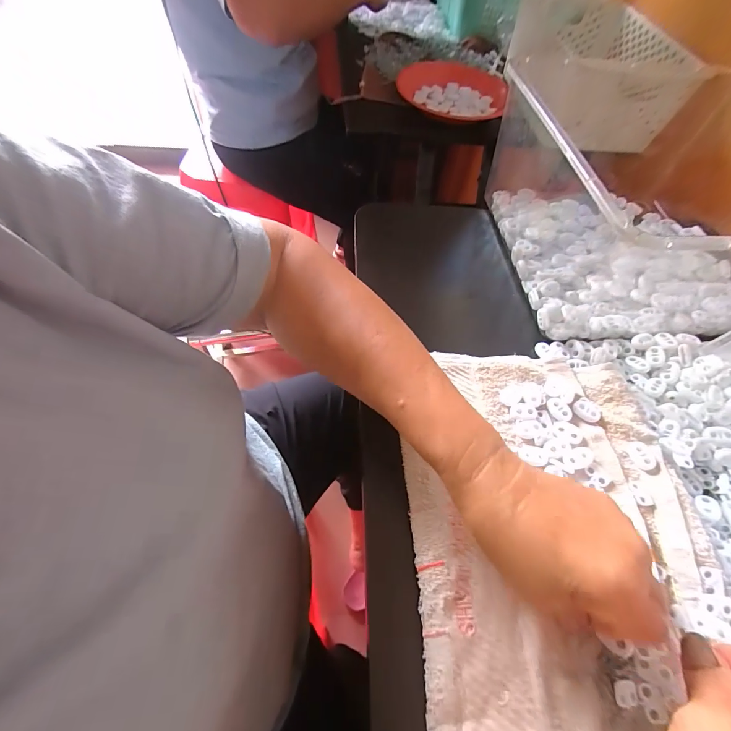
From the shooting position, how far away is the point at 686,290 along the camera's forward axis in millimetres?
391

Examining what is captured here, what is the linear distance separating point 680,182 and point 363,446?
0.596 meters

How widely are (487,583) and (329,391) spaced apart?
1.168ft

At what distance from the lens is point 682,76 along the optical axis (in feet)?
1.590

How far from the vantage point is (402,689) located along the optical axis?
0.449 m

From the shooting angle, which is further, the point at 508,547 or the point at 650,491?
the point at 650,491

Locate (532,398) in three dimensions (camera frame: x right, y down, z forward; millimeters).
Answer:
(146, 29, 314)

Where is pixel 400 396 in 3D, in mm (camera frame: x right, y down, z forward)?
(23, 20, 233)

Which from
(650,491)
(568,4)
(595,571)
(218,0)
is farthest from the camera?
(568,4)

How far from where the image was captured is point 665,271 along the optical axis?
0.409m

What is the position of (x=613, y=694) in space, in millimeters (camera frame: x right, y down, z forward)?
(148, 196, 214)

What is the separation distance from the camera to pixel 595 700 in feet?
0.703

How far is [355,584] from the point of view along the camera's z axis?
85.6cm

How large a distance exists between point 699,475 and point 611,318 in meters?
0.158

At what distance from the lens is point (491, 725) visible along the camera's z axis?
0.203 metres

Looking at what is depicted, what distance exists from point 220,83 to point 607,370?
0.835 metres

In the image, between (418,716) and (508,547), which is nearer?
(508,547)

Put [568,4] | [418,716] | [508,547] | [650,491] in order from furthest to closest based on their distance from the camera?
[568,4], [418,716], [650,491], [508,547]

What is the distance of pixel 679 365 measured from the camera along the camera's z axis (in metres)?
0.336

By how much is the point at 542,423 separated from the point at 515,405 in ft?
0.084

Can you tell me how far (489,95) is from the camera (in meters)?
0.616

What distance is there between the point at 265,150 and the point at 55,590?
90.4 cm
